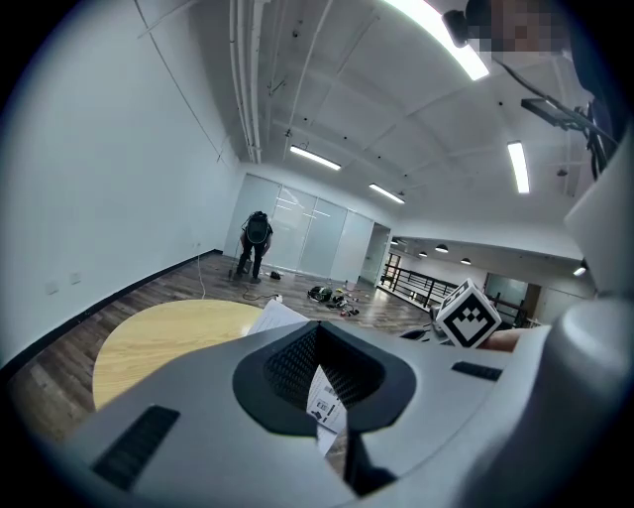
What distance is the point at (435, 234) from the camera at? 13.0 ft
What distance is the point at (293, 188) from the camera at? 13.5 ft
What distance is the point at (396, 273) from the camera at? 17.3 ft
What distance is the point at (258, 130) from the camera at? 7.3 ft
What distance is the point at (443, 176) from the camera at? 10.3 ft
